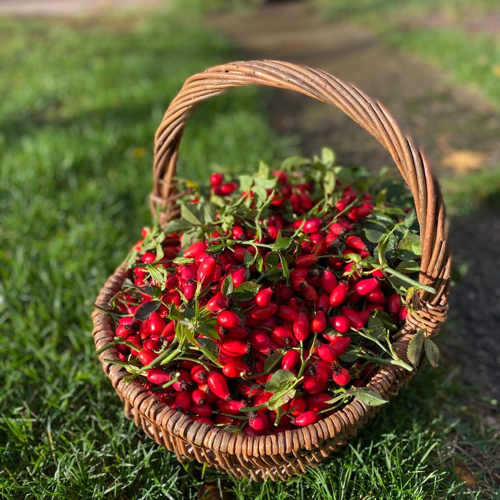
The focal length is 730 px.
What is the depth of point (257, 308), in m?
0.490
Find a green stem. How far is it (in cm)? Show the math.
Location: (408, 279)
Edges: (381, 266), (435, 293)
Size in the image = √((435 − 381)² + (293 − 266)²) = 60 px
True size ≈ 4.0 cm
Depth = focal length × true size / size in the image = 730 × 4.0 / 60 = 48.7 cm
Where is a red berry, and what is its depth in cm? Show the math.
Location: (301, 327)
Edges: (301, 341), (302, 312)
Size in the image = √((302 − 301)² + (341 − 312)²) = 29 px
True size ≈ 1.9 cm
Depth = focal length × true size / size in the image = 730 × 1.9 / 29 = 47.8 cm
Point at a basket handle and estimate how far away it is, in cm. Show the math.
Location: (324, 94)
Edges: (179, 92), (442, 203)
Size in the image = √((442 − 179)² + (203 − 92)²) = 285 px
True size ≈ 18.4 cm
Depth = focal length × true size / size in the image = 730 × 18.4 / 285 = 47.1 cm
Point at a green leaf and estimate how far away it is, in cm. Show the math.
Location: (415, 347)
Edges: (412, 364), (421, 328)
Size in the image = √((421 − 412)² + (364 − 328)²) = 37 px
True size ≈ 2.4 cm
Depth = focal length × true size / size in the image = 730 × 2.4 / 37 = 47.4 cm
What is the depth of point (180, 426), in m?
0.463
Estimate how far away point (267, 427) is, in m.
0.476
